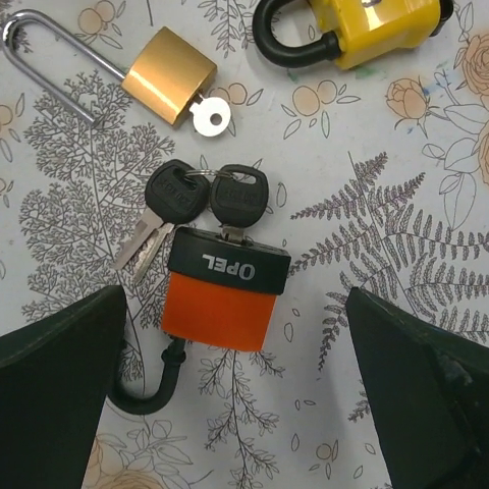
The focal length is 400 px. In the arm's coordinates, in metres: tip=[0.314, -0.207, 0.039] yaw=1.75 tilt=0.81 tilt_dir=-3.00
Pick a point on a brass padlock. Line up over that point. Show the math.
Brass padlock: pixel (170, 75)
Where the gripper would land: (236, 296)
Error right in the picture ~ -0.025 m
Error up in the picture ~ 0.084 m
Picture right, in the arm's axes = (cos(yaw), sin(yaw)) = (cos(1.75), sin(1.75)) = (-0.178, 0.984)
Picture up, in the arm's axes = (-sin(yaw), cos(yaw)) = (-0.984, -0.178)
Move = error right * picture right + error up * picture up = -0.025 * (-0.178, 0.984) + 0.084 * (-0.984, -0.178) = (-0.078, -0.040) m
New position = tip + move = (0.314, -0.207) + (-0.078, -0.040) = (0.236, -0.247) m
Distance to move = sqrt((-0.078)**2 + (-0.040)**2) = 0.088 m
Lined up already (within 0.02 m)? 0.088 >= 0.02, so no
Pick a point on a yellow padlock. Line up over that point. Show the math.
Yellow padlock: pixel (363, 30)
Where the gripper would land: (236, 296)
Error right in the picture ~ 0.045 m
Error up in the picture ~ 0.097 m
Picture right, in the arm's axes = (cos(yaw), sin(yaw)) = (cos(1.75), sin(1.75)) = (-0.178, 0.984)
Picture up, in the arm's axes = (-sin(yaw), cos(yaw)) = (-0.984, -0.178)
Move = error right * picture right + error up * picture up = 0.045 * (-0.178, 0.984) + 0.097 * (-0.984, -0.178) = (-0.103, 0.027) m
New position = tip + move = (0.314, -0.207) + (-0.103, 0.027) = (0.211, -0.180) m
Distance to move = sqrt((-0.103)**2 + 0.027**2) = 0.106 m
Lined up already (within 0.02 m)? 0.106 >= 0.02, so no
